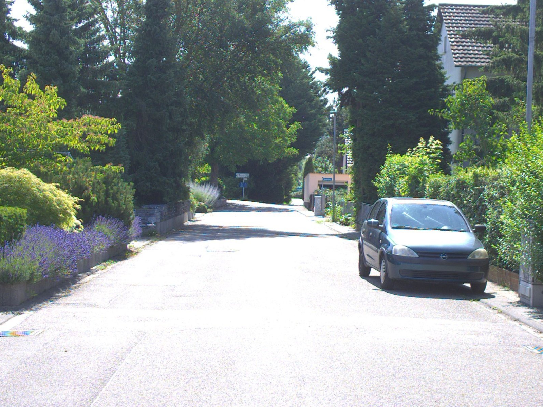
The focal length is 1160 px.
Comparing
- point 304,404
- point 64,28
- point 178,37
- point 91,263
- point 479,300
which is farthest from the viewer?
point 178,37

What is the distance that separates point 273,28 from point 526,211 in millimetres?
27749

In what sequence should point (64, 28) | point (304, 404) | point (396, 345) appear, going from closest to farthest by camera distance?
point (304, 404), point (396, 345), point (64, 28)

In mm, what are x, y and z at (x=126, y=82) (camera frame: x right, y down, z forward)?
(-4746, -3911, 37950)

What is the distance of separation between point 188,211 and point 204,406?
3755 centimetres

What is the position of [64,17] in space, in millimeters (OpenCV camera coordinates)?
(-6347, -5652, 35599)

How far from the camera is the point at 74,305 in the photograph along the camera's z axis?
14.5m

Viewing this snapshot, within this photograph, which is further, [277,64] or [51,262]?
[277,64]

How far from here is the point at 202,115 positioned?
44.6 meters

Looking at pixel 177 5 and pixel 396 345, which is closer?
pixel 396 345

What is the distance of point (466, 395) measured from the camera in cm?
866

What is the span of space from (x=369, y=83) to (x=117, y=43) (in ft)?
31.8

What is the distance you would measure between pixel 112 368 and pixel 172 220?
26.8m

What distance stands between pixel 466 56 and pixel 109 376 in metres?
40.3

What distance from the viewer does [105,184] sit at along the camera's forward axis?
23921 mm

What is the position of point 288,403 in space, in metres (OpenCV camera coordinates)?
(0.12, 1.40, 8.22)

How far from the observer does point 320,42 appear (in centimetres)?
4485

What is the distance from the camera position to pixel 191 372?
372 inches

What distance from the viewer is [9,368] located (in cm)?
956

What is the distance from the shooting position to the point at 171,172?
130 ft

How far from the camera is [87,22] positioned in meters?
38.2

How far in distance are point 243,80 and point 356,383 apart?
36.5 meters

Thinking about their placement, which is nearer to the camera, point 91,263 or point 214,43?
point 91,263
